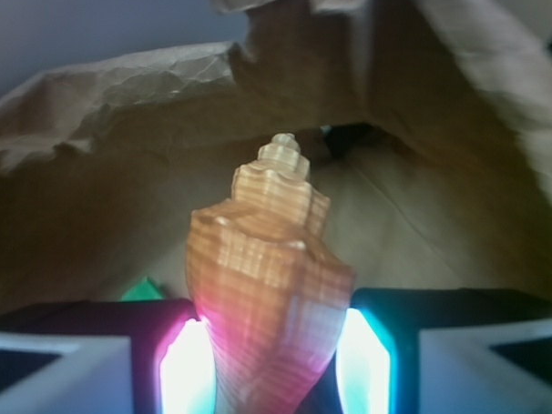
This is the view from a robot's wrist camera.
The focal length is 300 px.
[request] Report the depth value at the spot at pixel <97, 276>. [inches] No need to be exact. Write numbers in words.
[reply] six inches
[request] 9 inches: is the spot at pixel <323, 165> farther than that from the camera? Reply YES or NO.
[reply] NO
[request] the spot at pixel <325, 171> further than 10 inches from cam
Reply YES or NO.
[reply] NO
[request] How far does the spot at pixel <402, 170> lie from the point of view of this shot? [inches] No need to be exact. Write numbers in words.
[reply] six inches
[request] please estimate depth for the spot at pixel <439, 250>
[inches] No need to be exact. Write numbers in words.
[reply] six inches
[request] The spot at pixel <156, 279> — depth? [inches] No need to be exact. Write numbers in words.
[reply] six inches
